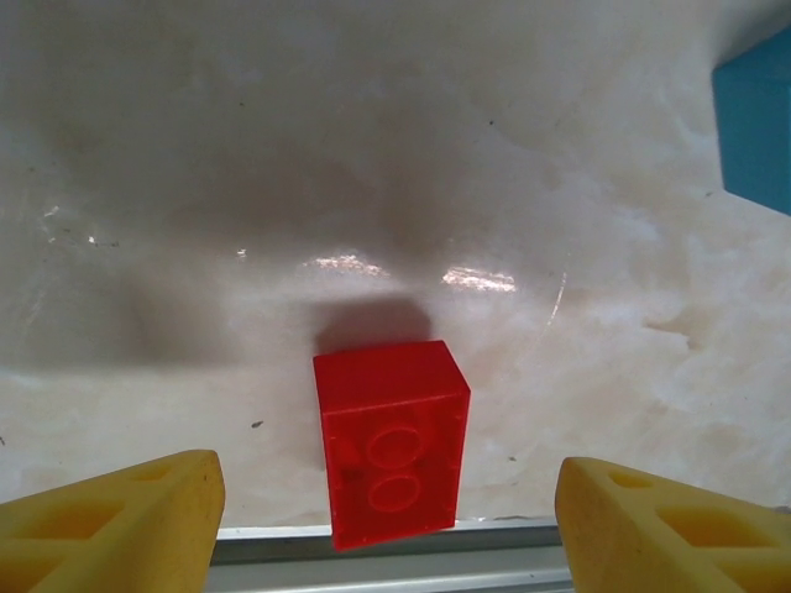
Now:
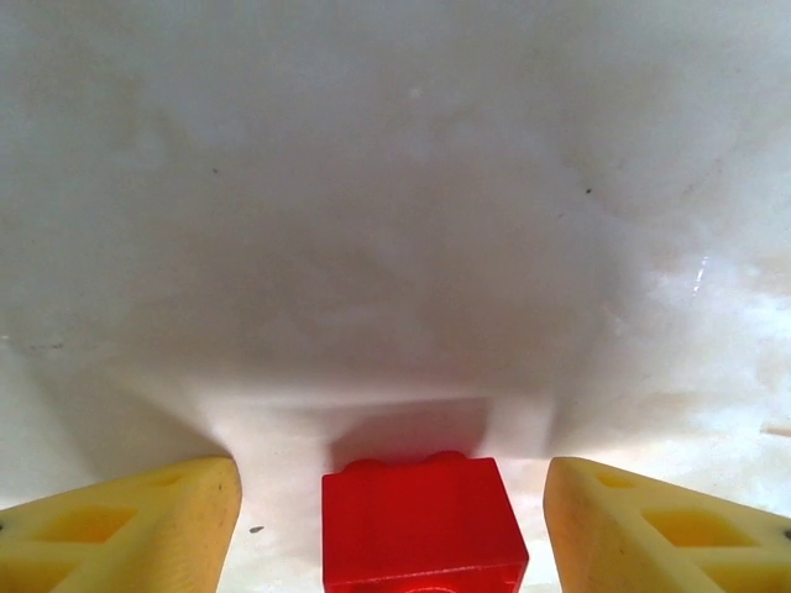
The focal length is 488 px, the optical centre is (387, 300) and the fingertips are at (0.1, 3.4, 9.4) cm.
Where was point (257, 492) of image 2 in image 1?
[260, 384]
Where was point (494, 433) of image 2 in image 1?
[442, 324]
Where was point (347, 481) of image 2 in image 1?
[333, 358]
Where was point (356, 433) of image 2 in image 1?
[337, 323]
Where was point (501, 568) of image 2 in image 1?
[450, 399]
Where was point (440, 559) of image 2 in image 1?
[408, 395]
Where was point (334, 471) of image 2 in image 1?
[323, 354]
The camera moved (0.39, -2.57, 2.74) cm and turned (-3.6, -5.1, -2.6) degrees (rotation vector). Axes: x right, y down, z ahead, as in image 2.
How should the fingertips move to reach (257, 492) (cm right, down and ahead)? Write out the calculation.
Same point in image 1: (260, 384)
Lens distortion: small
Corrected for the turn = (260, 384) rotated by (3.6, 5.1, 2.6) degrees = (303, 347)
Shift in y = 347 - 492 = -145 px
Pixels from centre = 347 - 300 = 47 px
Depth = (focal length · move down - pixels from centre · move ahead) / shift = (488 · (-2.57) - 47 · 2.74) / (-145) = (-1254.16 - 128.78) / (-145) = -1382.94 / (-145) = 9.5 cm
Right of the camera = (x - centre x) · depth / focal length = (257 - 387) · 9.5 / 488 = -2.5 cm
Down from the camera = (y - centre y) · depth / focal length = (492 - 300) · 9.5 / 488 = 3.7 cm
From the fingertips = (right, down, depth) - fingertips = (-2.5, 3.7, 9.5) - (0.1, 3.4, 9.4) = (-2.6, 0.3, 0.1) cm
Between the fingers? maybe
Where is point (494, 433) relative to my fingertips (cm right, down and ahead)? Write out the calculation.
Same point in image 1: (442, 324)
Lens distortion: small
Corrected for the turn = (442, 324) rotated by (3.6, 5.1, 2.6) degrees = (486, 297)
Shift in y = 297 - 433 = -136 px
Pixels from centre = 297 - 300 = -3 px
Depth = (focal length · move down - pixels from centre · move ahead) / shift = (488 · (-2.57) - (-3) · 2.74) / (-136) = (-1254.16 - (-8.22)) / (-136) = -1245.94 / (-136) = 9.2 cm
Right of the camera = (x - centre x) · depth / focal length = (494 - 387) · 9.2 / 488 = 2.0 cm
Down from the camera = (y - centre y) · depth / focal length = (433 - 300) · 9.2 / 488 = 2.5 cm
From the fingertips = (right, down, depth) - fingertips = (2.0, 2.5, 9.2) - (0.1, 3.4, 9.4) = (1.9, -0.9, -0.2) cm
Between the fingers? yes
